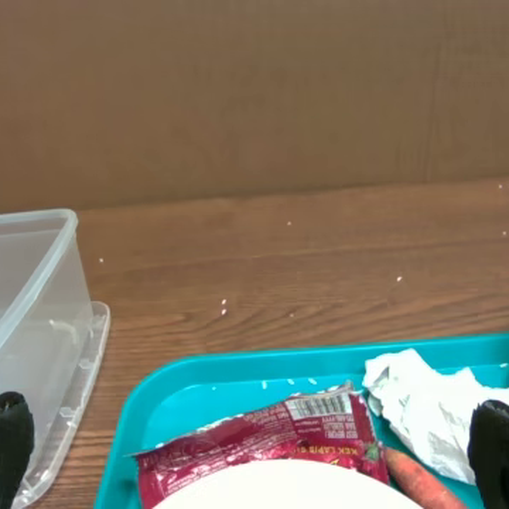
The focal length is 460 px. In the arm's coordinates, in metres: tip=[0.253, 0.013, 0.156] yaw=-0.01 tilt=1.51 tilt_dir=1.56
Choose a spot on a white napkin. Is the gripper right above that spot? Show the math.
White napkin: pixel (426, 400)
Going straight down, the gripper lands: below the image
Offset right in the image ≈ 0.088 m
Offset up in the image ≈ 0.115 m
Image right, in the arm's axes = (cos(yaw), sin(yaw)) = (cos(-0.01), sin(-0.01)) = (1.000, -0.010)
Image up, in the arm's axes = (-sin(yaw), cos(yaw)) = (0.010, 1.000)
Move = offset right × image right + offset up × image up = 0.088 × (1.000, -0.010) + 0.115 × (0.010, 1.000) = (0.089, 0.114) m
New position = tip + move = (0.253, 0.013) + (0.089, 0.114) = (0.342, 0.127) m
Length of the move = √(0.089² + 0.114²) = 0.145 m
Lined up (within 0.02 m)? 0.145 ≥ 0.02, so no
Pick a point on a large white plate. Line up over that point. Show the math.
Large white plate: pixel (277, 482)
Going straight down, the gripper lands: below the image
Offset right in the image ≈ 0.003 m
Offset up in the image ≈ 0.075 m
Image right, in the arm's axes = (cos(yaw), sin(yaw)) = (cos(-0.01), sin(-0.01)) = (1.000, -0.010)
Image up, in the arm's axes = (-sin(yaw), cos(yaw)) = (0.010, 1.000)
Move = offset right × image right + offset up × image up = 0.003 × (1.000, -0.010) + 0.075 × (0.010, 1.000) = (0.004, 0.075) m
New position = tip + move = (0.253, 0.013) + (0.004, 0.075) = (0.257, 0.088) m
Length of the move = √(0.004² + 0.075²) = 0.075 m
Lined up before the move (within 0.02 m)? 0.075 ≥ 0.02, so no
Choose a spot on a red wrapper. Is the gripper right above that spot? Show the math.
Red wrapper: pixel (316, 429)
Going straight down, the gripper lands: below the image
Offset right in the image ≈ 0.025 m
Offset up in the image ≈ 0.103 m
Image right, in the arm's axes = (cos(yaw), sin(yaw)) = (cos(-0.01), sin(-0.01)) = (1.000, -0.010)
Image up, in the arm's axes = (-sin(yaw), cos(yaw)) = (0.010, 1.000)
Move = offset right × image right + offset up × image up = 0.025 × (1.000, -0.010) + 0.103 × (0.010, 1.000) = (0.026, 0.103) m
New position = tip + move = (0.253, 0.013) + (0.026, 0.103) = (0.279, 0.116) m
Length of the move = √(0.026² + 0.103²) = 0.106 m
Lined up (within 0.02 m)? 0.106 ≥ 0.02, so no
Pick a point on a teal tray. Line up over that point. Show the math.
Teal tray: pixel (205, 388)
Going straight down, the gripper lands: below the image
Offset right in the image ≈ -0.045 m
Offset up in the image ≈ 0.169 m
Image right, in the arm's axes = (cos(yaw), sin(yaw)) = (cos(-0.01), sin(-0.01)) = (1.000, -0.010)
Image up, in the arm's axes = (-sin(yaw), cos(yaw)) = (0.010, 1.000)
Move = offset right × image right + offset up × image up = -0.045 × (1.000, -0.010) + 0.169 × (0.010, 1.000) = (-0.043, 0.169) m
New position = tip + move = (0.253, 0.013) + (-0.043, 0.169) = (0.210, 0.182) m
Length of the move = √((-0.043)² + 0.169²) = 0.174 m
Lined up before the move (within 0.02 m)? 0.174 ≥ 0.02, so no
